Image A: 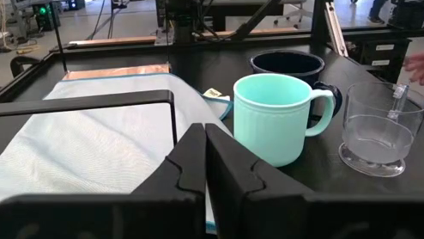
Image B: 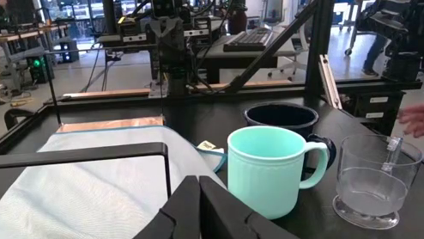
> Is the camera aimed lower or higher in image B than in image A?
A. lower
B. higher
B
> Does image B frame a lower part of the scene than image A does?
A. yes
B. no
B
